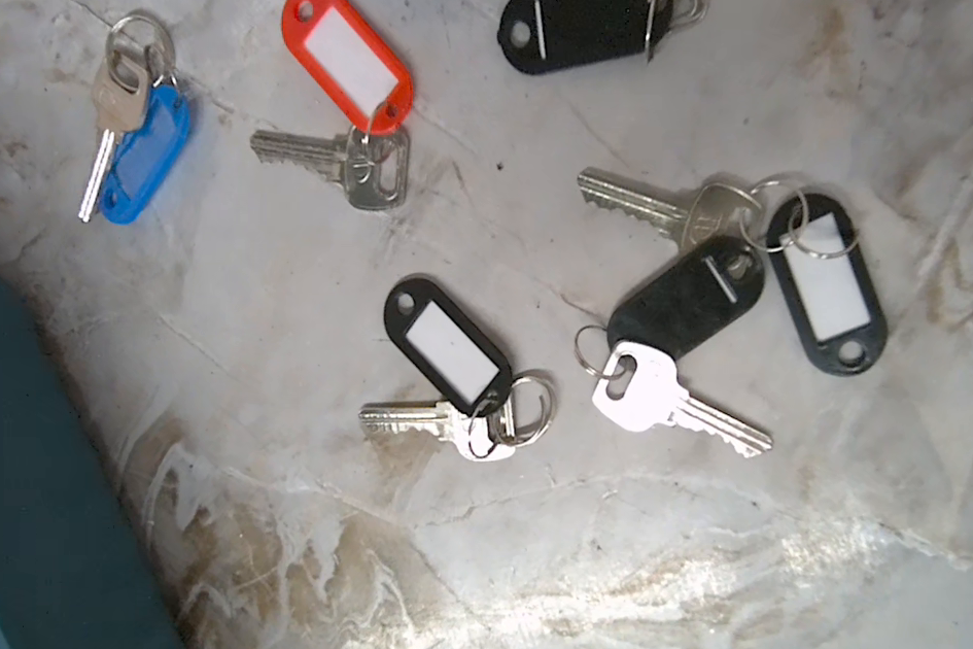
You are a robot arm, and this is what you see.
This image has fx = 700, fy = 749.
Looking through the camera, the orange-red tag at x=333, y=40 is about 20 cm away.
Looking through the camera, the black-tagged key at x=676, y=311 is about 20 cm away.
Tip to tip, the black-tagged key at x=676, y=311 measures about 4 cm.
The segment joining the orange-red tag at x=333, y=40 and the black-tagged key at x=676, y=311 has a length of 12 cm.
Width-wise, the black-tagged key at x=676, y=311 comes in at 2 cm.
